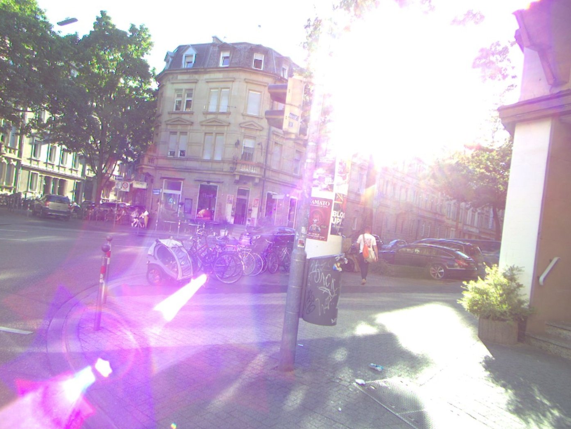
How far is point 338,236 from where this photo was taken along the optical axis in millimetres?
12316

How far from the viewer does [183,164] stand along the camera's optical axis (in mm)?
32511

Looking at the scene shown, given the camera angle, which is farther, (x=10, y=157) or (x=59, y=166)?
(x=59, y=166)

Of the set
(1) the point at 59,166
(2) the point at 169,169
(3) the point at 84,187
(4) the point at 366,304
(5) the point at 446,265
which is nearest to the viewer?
(4) the point at 366,304

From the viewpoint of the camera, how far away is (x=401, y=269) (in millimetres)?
17093

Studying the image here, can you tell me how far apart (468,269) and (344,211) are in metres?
7.46

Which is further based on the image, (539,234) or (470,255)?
(470,255)

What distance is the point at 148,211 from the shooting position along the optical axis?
3480 cm

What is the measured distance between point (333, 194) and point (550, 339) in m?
7.05

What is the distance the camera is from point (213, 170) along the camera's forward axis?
1235 inches

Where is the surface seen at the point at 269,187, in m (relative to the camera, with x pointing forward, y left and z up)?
(32.48, 1.34, 2.08)

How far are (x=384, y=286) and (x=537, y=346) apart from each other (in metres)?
6.68

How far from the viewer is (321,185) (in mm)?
12104

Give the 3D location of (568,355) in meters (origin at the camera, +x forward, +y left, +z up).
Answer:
(5.52, -3.67, -1.77)

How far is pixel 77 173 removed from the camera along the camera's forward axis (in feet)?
164

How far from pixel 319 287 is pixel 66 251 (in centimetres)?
1040

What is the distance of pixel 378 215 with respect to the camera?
4776 cm

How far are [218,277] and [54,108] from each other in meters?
21.6

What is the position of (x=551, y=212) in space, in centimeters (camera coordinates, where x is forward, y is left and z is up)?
(608, -377, 2)

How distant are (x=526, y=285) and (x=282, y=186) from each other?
2803cm

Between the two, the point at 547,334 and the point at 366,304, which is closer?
the point at 547,334

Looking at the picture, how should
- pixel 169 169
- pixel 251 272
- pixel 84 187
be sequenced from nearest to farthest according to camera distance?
pixel 251 272 < pixel 169 169 < pixel 84 187

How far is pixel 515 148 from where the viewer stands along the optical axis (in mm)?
6561
